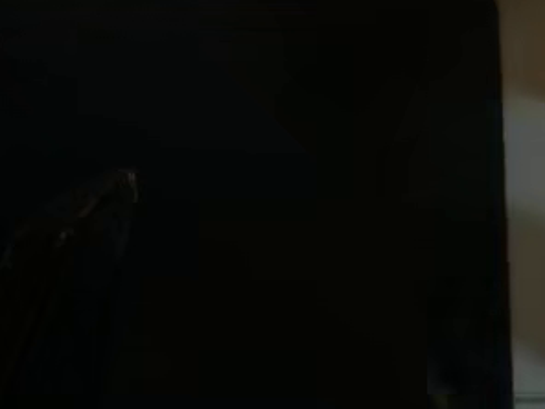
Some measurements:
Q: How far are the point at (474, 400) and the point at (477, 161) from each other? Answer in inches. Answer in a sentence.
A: It's about 7.2 in.
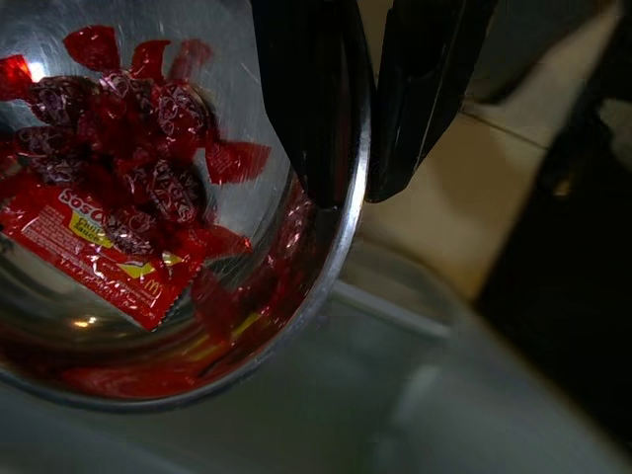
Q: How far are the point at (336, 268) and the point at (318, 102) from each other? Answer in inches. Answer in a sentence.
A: It's about 1.6 in.
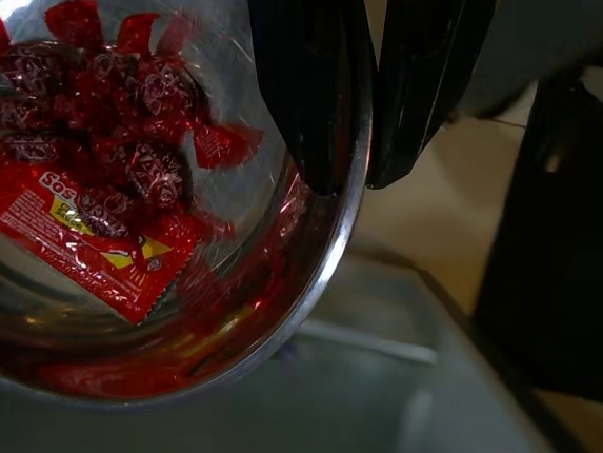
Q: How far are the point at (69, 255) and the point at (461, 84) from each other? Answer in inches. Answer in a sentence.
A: It's about 5.4 in.
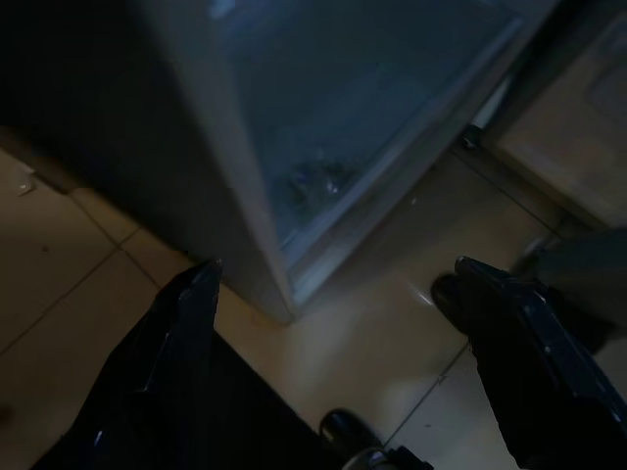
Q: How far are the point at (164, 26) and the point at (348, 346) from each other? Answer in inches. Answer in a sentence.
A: It's about 23.9 in.
